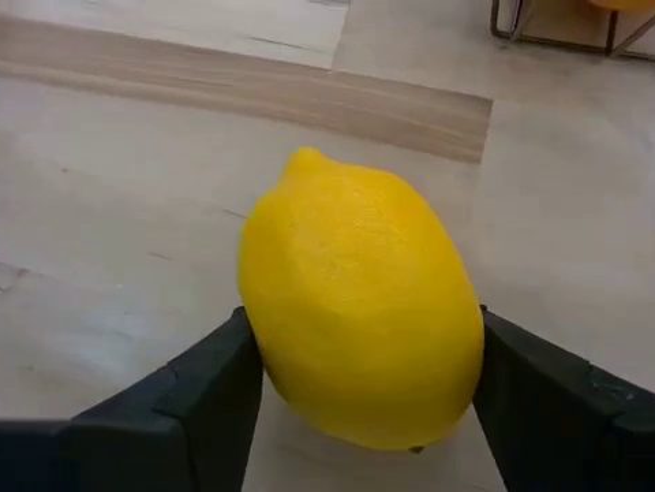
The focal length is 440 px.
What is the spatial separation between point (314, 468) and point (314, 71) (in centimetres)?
11.8

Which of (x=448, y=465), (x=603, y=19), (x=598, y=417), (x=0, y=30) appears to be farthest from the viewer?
(x=0, y=30)

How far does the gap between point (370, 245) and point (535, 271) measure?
0.062 m

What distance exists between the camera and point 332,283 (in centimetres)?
8.3

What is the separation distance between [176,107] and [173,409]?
11.3cm

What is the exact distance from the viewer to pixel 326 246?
8.6cm

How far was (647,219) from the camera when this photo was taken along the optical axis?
4.80 inches

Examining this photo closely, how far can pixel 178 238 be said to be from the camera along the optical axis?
136mm

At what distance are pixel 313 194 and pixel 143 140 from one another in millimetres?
81

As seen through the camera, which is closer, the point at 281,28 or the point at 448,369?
the point at 448,369

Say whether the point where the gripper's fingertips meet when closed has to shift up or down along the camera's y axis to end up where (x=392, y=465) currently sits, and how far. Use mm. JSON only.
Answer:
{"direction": "down", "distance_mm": 38}

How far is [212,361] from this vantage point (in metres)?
0.075

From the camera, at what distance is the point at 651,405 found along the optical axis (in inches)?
2.41

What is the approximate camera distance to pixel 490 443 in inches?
3.52

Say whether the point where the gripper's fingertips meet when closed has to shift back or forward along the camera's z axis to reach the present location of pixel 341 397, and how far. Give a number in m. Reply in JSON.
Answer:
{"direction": "back", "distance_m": 0.026}

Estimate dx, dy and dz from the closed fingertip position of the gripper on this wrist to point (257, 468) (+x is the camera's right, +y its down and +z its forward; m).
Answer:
(-0.029, 0.041, 0.010)

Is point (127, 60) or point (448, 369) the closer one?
point (448, 369)

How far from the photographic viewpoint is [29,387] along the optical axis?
13.1 centimetres

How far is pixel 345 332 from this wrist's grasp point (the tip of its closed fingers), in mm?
29

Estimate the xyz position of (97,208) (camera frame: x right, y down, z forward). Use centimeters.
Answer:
(-7.4, -1.2, 14.1)

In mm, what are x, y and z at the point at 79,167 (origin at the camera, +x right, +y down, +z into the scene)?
(-82, -26, 145)

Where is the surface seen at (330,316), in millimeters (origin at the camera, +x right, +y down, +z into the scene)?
(1, 13, 82)

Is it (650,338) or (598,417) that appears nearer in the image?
(598,417)

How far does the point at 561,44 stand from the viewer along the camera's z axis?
135mm

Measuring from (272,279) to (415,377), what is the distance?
3.3 cm

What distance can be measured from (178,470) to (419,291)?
1.95 inches

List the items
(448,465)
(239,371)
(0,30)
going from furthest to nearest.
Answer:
(0,30)
(448,465)
(239,371)
